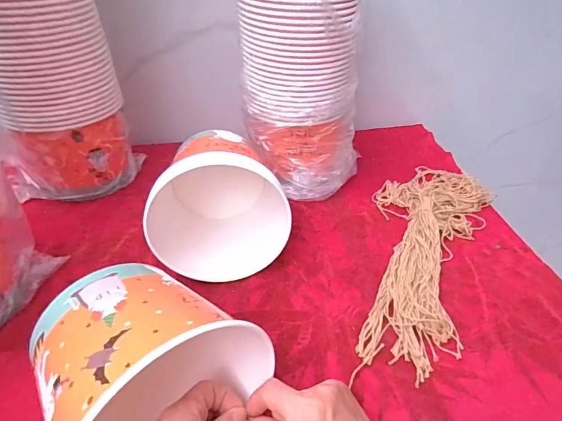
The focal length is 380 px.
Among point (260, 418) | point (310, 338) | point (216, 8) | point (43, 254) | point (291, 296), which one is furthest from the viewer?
point (216, 8)

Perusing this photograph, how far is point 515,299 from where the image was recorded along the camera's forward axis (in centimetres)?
44.9

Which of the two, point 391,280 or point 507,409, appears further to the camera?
point 391,280

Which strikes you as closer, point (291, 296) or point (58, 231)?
point (291, 296)

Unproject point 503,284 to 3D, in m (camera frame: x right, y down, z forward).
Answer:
(0.290, 0.097, 0.469)

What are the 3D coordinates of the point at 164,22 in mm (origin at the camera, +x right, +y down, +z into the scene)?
(-209, -341, 703)

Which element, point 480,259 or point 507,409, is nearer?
point 507,409

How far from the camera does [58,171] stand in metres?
0.610

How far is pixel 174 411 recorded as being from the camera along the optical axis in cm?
29.0

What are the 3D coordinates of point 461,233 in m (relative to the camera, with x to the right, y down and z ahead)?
(0.269, 0.034, 0.539)

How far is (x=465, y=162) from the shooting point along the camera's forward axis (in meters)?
1.572

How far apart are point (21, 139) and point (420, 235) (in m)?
0.578

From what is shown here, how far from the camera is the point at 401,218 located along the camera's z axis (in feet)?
1.901

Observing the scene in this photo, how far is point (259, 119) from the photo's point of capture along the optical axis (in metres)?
0.571

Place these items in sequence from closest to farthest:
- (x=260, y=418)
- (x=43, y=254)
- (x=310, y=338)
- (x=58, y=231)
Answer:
(x=260, y=418), (x=310, y=338), (x=43, y=254), (x=58, y=231)

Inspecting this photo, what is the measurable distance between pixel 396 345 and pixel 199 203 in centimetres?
33.2

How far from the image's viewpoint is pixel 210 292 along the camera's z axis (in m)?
0.476

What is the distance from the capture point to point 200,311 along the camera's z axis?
289 mm

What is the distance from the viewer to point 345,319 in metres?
0.440

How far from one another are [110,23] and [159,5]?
0.091m

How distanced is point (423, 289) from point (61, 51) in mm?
567

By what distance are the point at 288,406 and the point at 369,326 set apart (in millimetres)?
165

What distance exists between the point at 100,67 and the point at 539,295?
0.682 meters
